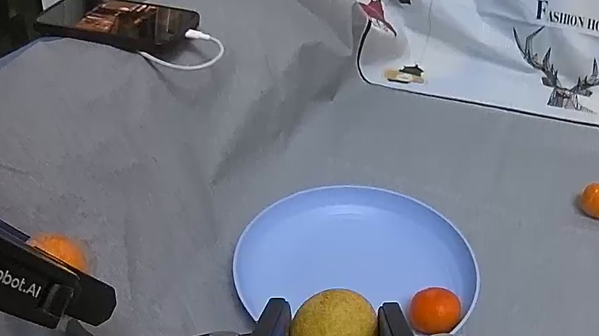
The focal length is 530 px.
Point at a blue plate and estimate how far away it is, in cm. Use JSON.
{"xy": [377, 243], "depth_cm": 46.6}
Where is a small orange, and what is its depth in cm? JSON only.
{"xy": [436, 310], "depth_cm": 37.9}
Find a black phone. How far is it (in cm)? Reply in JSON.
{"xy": [128, 25], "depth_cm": 44.8}
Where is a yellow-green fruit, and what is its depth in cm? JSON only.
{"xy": [333, 332], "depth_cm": 12.7}
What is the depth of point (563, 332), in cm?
39.9
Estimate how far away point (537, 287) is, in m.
0.440
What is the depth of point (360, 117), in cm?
65.9
